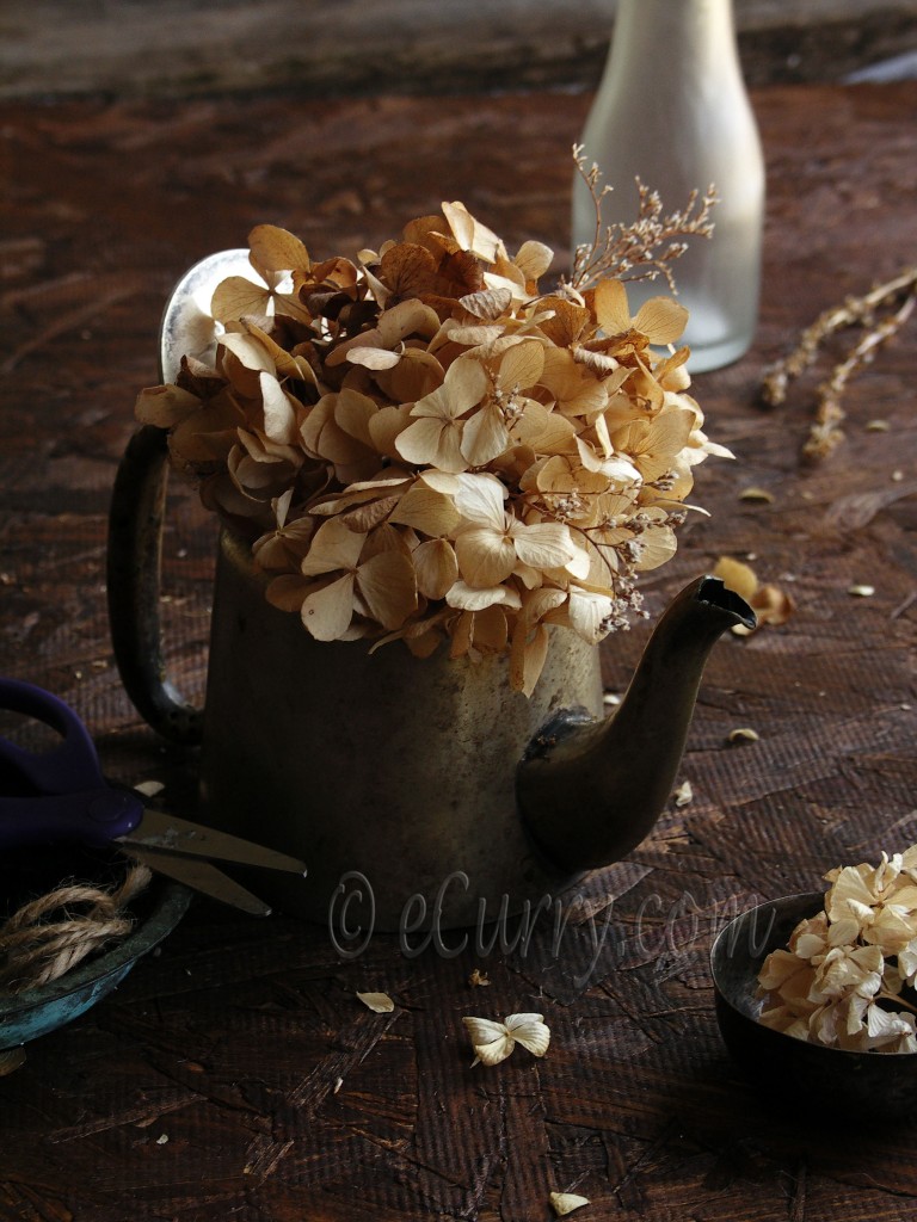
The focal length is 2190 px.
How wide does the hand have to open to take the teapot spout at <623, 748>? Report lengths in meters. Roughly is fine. Something like 0.04 metres.
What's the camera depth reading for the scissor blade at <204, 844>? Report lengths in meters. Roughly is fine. I'd say 0.67 metres.
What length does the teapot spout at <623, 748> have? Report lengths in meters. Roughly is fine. Roughly 0.10 metres.
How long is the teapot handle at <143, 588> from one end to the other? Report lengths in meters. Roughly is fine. My estimate is 0.10 metres.
